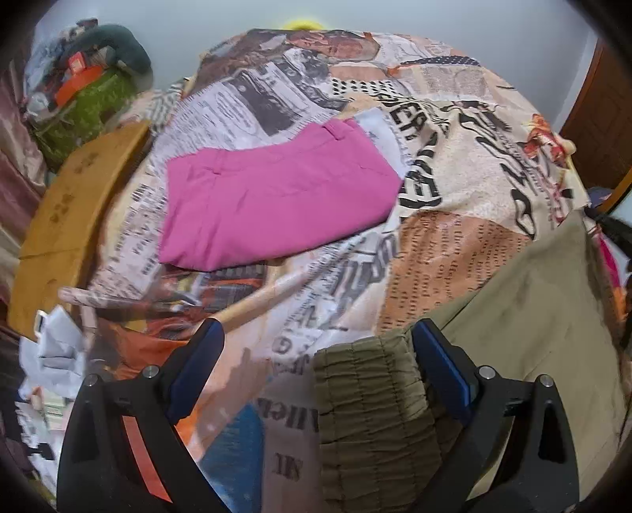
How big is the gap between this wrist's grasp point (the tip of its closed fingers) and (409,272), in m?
0.076

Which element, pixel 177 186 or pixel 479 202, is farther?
pixel 177 186

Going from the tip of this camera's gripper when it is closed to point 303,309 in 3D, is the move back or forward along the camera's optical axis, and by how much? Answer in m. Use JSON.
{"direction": "forward", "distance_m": 0.051}

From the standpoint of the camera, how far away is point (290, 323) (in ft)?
0.582

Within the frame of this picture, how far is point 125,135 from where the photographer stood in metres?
0.377

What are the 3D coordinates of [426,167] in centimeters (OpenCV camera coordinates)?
(10.4, -8.3, 20.6)

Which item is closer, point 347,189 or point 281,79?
point 347,189

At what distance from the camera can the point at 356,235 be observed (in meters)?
0.195

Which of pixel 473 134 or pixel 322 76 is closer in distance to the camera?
pixel 473 134

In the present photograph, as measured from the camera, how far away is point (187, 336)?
163 millimetres

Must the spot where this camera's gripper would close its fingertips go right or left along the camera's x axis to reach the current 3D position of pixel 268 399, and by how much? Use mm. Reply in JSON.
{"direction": "left", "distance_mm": 29}

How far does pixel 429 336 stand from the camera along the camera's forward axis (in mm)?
90

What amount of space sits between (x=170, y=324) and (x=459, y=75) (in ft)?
1.993

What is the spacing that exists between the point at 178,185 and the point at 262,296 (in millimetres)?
184

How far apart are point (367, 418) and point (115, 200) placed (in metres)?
0.482

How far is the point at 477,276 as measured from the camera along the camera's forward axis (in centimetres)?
17.1

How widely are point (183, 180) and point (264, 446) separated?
0.913 ft

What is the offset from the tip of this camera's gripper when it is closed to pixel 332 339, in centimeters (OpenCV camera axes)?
(0.9, 1.5, 0.6)

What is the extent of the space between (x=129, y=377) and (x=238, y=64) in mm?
517

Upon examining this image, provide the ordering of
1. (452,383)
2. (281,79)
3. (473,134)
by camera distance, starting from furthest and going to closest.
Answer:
(281,79) → (473,134) → (452,383)

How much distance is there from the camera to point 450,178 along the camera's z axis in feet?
0.640

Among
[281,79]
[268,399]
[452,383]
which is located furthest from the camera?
[281,79]

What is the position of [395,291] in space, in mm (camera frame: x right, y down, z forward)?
(52, 24, 155)

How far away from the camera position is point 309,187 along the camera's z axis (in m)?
0.238

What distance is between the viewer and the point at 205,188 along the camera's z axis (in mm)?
241

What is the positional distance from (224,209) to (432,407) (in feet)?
0.752

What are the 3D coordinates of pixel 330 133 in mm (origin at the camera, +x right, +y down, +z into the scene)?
(17, -148, 272)
